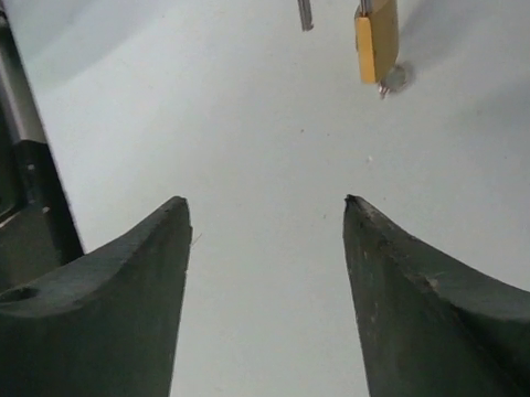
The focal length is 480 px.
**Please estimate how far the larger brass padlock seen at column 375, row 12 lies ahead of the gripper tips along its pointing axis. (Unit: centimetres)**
About 8.3 cm.

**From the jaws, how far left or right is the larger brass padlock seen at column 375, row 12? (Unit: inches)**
1.7 in to the right or so.

